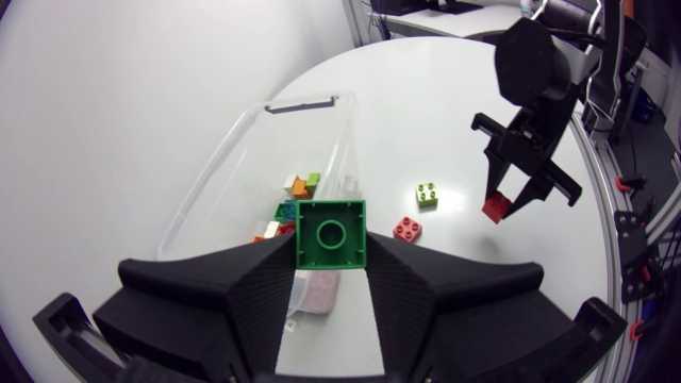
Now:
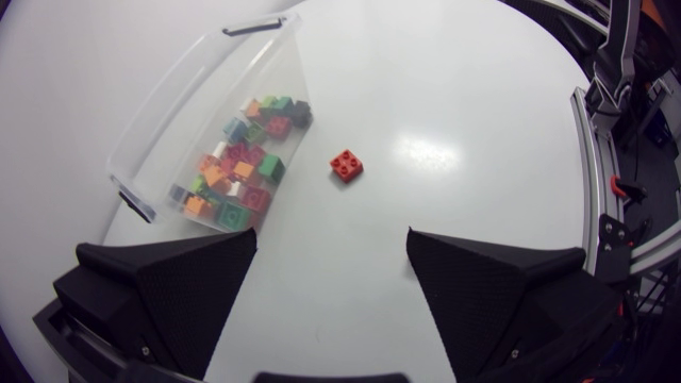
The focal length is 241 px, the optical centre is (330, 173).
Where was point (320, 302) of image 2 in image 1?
hidden
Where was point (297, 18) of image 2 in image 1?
[352, 97]
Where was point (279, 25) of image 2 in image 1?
[331, 103]
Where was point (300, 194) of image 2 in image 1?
hidden
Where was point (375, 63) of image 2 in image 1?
[401, 129]
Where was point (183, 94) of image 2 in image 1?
[232, 175]
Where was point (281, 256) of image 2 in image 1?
[363, 324]
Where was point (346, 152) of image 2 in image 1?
[406, 218]
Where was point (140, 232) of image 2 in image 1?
hidden
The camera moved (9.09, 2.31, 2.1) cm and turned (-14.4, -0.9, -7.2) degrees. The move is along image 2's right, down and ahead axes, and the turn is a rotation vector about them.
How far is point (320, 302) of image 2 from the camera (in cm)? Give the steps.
Same point in image 1: hidden, so can't triangulate
Depth by eye ≈ 25.5 cm
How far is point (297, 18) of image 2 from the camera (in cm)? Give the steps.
Same point in image 1: (352, 97)
Lens distortion: too large to triangulate
Depth by eye ≈ 24.5 cm
